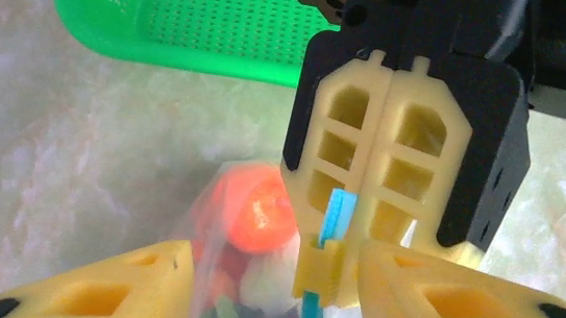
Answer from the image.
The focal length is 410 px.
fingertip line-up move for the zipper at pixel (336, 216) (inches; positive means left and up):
[-0.6, +0.0]
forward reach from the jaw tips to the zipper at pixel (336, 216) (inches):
0.2
